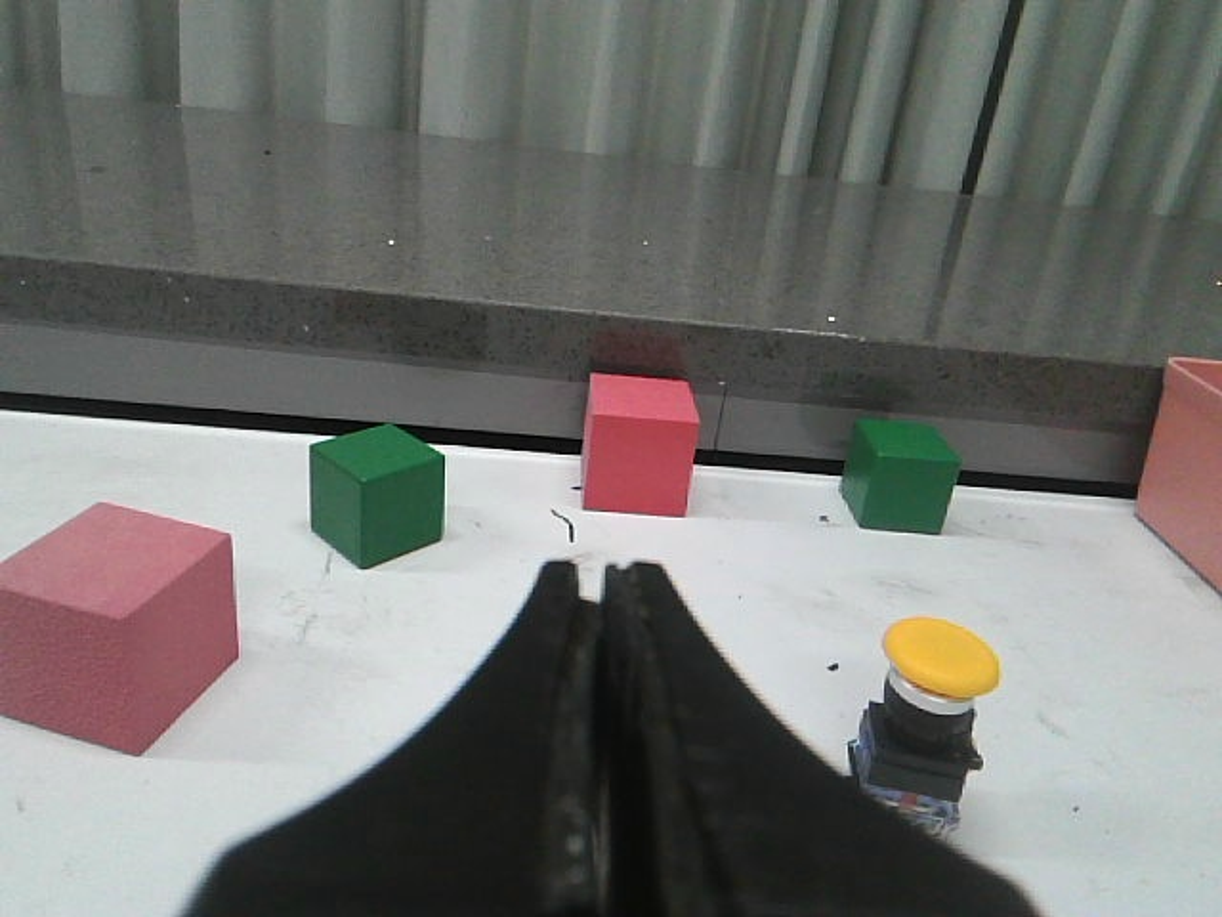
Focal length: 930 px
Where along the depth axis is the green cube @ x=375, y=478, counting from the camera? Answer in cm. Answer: About 43.9 centimetres
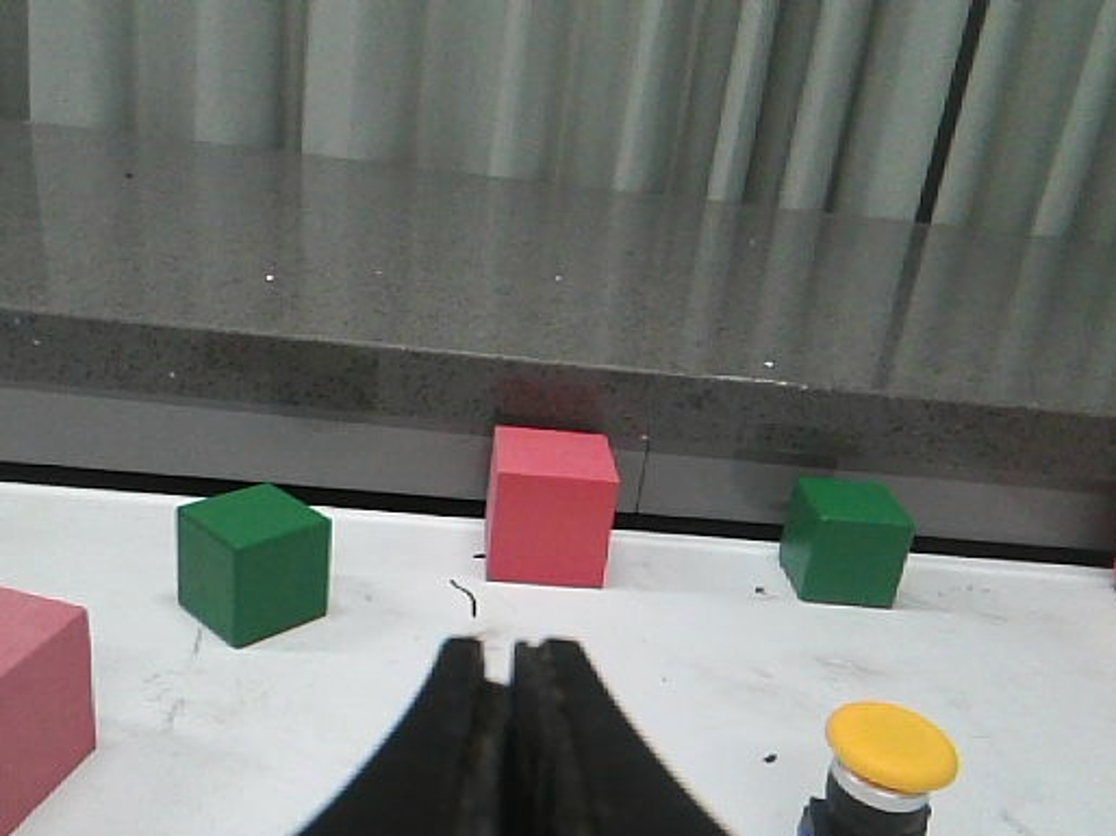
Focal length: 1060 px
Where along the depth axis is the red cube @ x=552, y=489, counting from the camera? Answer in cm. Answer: About 50.7 centimetres
